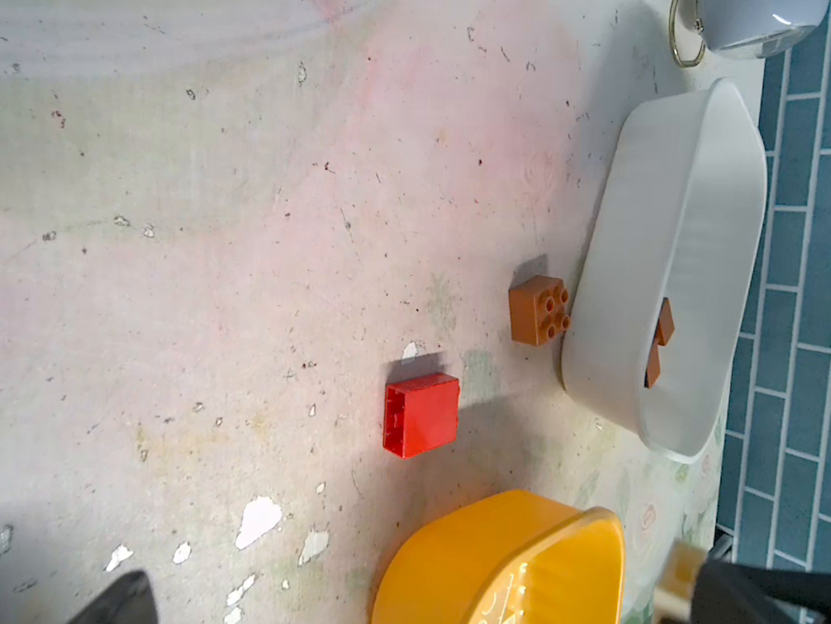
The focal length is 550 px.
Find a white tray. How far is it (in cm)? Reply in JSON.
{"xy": [715, 178], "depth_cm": 47.5}
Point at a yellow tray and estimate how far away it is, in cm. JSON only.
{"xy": [522, 532], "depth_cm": 28.6}
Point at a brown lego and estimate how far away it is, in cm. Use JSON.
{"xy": [538, 302], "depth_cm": 33.6}
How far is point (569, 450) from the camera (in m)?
0.42
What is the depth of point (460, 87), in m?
0.29
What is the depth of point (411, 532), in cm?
30.5
